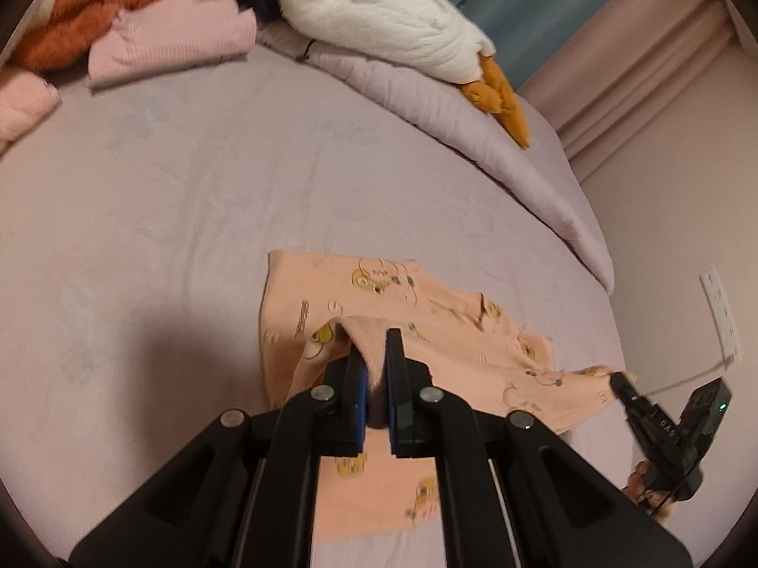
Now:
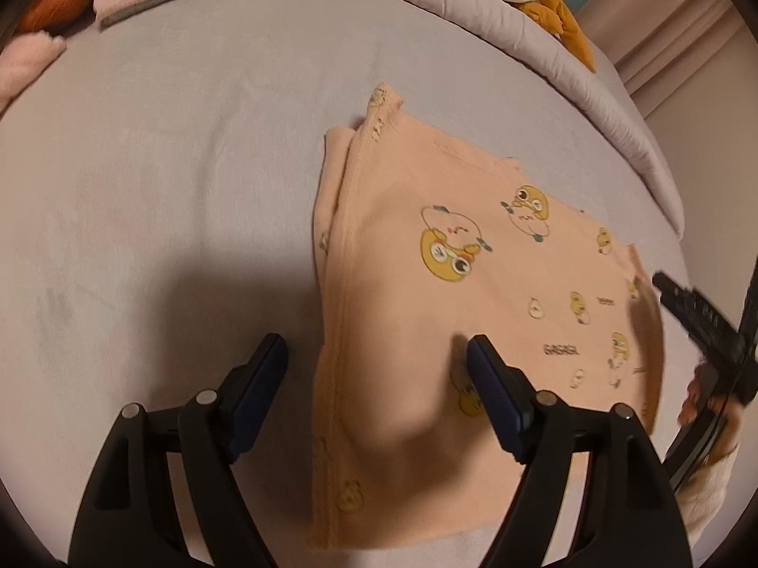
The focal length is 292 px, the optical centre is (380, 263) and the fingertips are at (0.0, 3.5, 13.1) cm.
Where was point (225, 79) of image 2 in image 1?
[198, 191]
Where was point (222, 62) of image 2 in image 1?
[196, 171]
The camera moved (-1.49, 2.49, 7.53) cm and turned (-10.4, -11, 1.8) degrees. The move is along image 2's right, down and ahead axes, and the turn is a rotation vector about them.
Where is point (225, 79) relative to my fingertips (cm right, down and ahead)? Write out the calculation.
In image 1: (198, 191)
Lens distortion: too large to triangulate
Depth by eye ≈ 14.4 cm
Right of the camera ≈ -10.2 cm
Down from the camera ≈ -12.2 cm
Offset = (right, down, depth) - fingertips = (-10.2, -12.2, 14.4) - (0.0, 3.5, 13.1) = (-10.2, -15.7, 1.3) cm
Between the fingers? no
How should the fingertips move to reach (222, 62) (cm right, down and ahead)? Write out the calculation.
In image 1: (196, 171)
Lens distortion: too large to triangulate
Depth by eye ≈ 14.9 cm
Right of the camera ≈ -11.3 cm
Down from the camera ≈ -14.4 cm
Offset = (right, down, depth) - fingertips = (-11.3, -14.4, 14.9) - (0.0, 3.5, 13.1) = (-11.3, -17.9, 1.8) cm
Between the fingers? no
